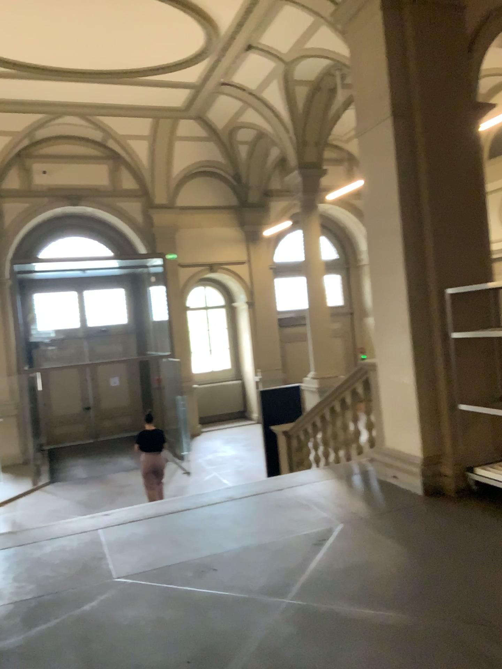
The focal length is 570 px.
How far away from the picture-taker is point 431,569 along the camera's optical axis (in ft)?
10.7

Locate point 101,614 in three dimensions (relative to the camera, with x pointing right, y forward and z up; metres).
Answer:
(-0.82, 3.08, -1.54)

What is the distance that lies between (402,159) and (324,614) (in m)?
3.51

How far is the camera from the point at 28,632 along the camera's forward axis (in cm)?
295

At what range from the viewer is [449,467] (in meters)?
4.66

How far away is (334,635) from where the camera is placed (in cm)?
268

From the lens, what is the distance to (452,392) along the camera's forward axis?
468 cm

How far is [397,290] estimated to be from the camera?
4.87 meters

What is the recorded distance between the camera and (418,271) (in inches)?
183

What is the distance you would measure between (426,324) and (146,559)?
9.20 feet

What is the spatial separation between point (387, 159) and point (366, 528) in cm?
294

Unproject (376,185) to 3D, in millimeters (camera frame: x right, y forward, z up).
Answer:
(1057, 4801, 1249)

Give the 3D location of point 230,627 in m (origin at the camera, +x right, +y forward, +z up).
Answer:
(-0.11, 2.82, -1.47)

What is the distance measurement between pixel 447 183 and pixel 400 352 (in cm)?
148

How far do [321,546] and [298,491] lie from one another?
1.21 m

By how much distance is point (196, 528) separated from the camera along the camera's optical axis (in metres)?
4.25

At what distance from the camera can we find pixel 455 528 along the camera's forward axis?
384 cm
